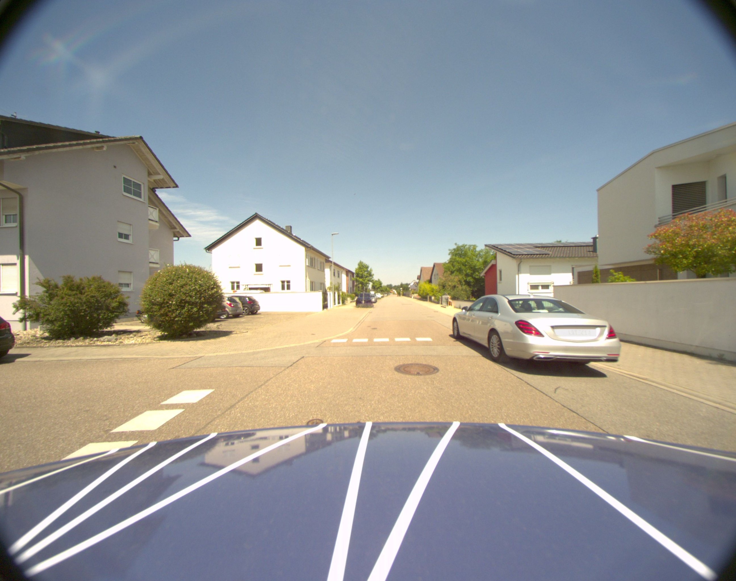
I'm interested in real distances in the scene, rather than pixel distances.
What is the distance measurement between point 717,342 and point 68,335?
18.2m

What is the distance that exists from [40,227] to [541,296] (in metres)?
30.7

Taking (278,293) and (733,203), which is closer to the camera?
(733,203)

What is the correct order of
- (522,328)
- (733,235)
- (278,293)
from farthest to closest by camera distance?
1. (278,293)
2. (733,235)
3. (522,328)

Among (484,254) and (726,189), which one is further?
(484,254)

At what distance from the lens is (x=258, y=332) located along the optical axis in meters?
11.4

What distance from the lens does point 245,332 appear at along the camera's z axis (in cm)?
1155

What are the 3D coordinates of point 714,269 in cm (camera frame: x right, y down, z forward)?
(918, -64, 687)

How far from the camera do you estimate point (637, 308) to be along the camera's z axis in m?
7.28

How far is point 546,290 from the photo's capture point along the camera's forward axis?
21567 mm

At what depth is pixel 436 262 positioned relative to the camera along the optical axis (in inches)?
2363

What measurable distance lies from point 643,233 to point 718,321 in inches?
313

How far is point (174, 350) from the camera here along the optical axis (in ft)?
26.8

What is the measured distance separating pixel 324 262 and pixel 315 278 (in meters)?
4.93

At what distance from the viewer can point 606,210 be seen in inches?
513

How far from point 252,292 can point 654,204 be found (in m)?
27.3

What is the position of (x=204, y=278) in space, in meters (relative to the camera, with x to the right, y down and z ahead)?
(-5.60, -0.51, 8.76)

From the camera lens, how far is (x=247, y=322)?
49.8 ft

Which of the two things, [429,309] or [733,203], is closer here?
[733,203]

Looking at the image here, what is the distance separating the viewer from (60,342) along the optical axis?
9.23m

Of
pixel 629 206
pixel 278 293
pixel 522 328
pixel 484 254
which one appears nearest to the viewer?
pixel 522 328

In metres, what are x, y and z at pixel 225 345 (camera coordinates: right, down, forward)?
(-4.85, 1.76, 8.71)

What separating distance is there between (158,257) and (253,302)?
6693 millimetres
